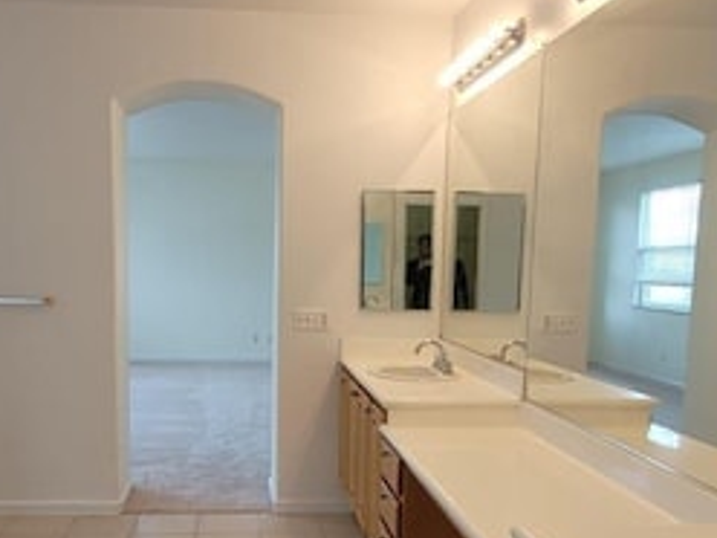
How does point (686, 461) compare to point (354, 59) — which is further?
point (354, 59)

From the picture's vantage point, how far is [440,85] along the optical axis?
3847mm

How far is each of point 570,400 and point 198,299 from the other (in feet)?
23.5

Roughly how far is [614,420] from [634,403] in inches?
3.9

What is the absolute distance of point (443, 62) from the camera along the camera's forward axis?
3867 millimetres

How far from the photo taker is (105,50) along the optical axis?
364 cm

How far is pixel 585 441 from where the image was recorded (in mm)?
2152

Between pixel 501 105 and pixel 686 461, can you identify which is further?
pixel 501 105

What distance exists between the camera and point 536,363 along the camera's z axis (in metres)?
2.59

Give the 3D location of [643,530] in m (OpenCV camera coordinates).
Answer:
(0.57, 0.54, 1.43)

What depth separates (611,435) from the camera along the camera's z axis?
80.5 inches

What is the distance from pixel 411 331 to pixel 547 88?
1.60m

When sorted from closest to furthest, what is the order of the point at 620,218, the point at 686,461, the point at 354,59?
the point at 686,461
the point at 620,218
the point at 354,59

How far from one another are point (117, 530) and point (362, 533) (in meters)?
1.25

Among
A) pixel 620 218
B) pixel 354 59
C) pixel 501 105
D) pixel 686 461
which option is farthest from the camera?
pixel 354 59

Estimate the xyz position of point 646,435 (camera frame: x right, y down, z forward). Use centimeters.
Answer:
(76, 45, 190)

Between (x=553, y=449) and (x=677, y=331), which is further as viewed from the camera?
(x=553, y=449)

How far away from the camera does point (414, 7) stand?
3715mm

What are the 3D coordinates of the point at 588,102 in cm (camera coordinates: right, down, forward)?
(73, -52, 241)

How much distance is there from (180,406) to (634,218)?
496 cm

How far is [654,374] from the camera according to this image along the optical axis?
1954mm

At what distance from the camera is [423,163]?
12.6ft

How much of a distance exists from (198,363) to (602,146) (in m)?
7.24
